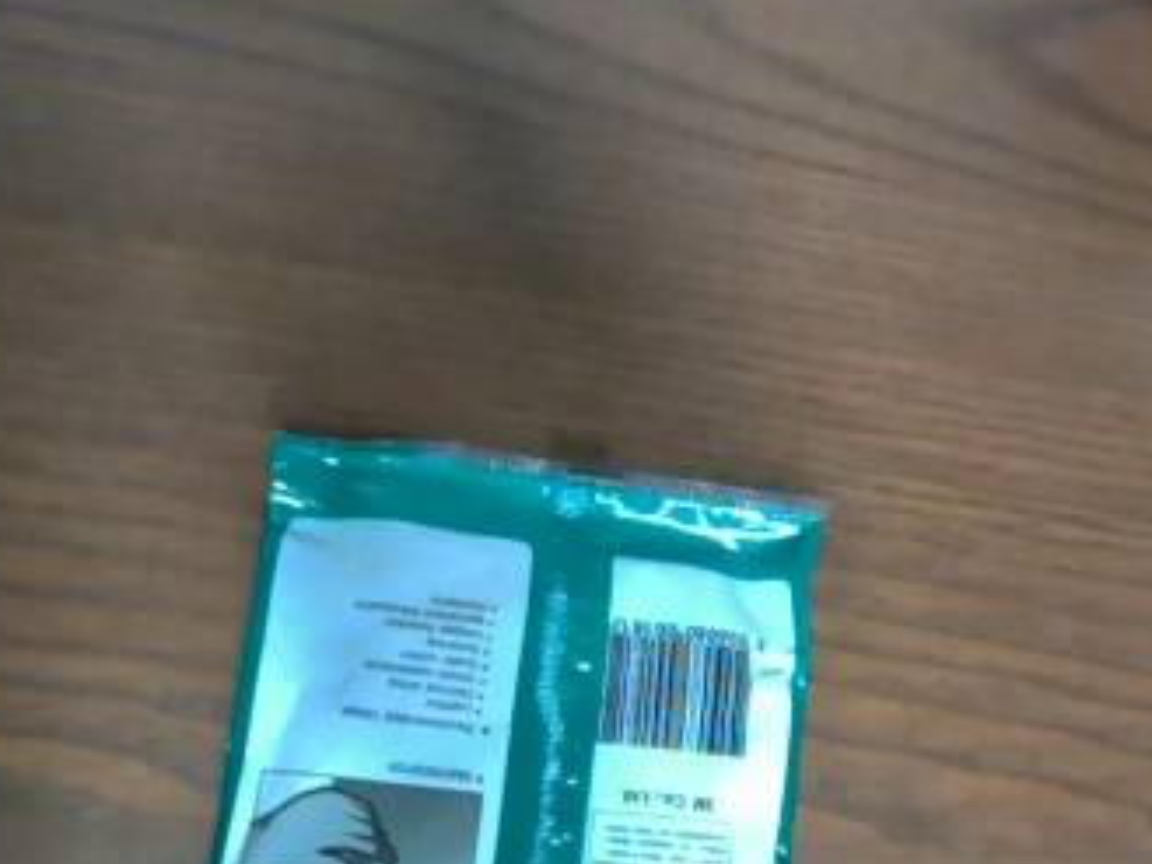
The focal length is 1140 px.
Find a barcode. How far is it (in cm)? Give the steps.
Pixel: (674, 708)
Edge pixels: (608, 681), (748, 695)
Span in pixels = √((748 - 608)² + (695 - 681)²) = 141 px
Physical span ≈ 3.4 cm
Depth = focal length × physical span / span in pixels = 1140 × 3.4 / 141 = 27.5 cm
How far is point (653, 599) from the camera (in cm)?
28.1
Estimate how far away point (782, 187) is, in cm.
33.1
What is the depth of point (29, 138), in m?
0.29
